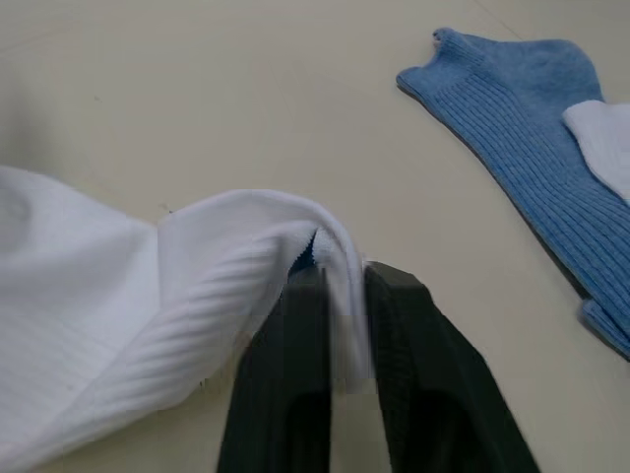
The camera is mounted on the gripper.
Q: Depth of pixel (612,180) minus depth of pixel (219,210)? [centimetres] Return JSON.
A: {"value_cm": 3.7}
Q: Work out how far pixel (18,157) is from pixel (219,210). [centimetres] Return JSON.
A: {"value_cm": 10.8}
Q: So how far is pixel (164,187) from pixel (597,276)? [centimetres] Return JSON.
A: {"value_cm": 16.1}
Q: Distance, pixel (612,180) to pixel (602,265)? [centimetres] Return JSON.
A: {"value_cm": 4.1}
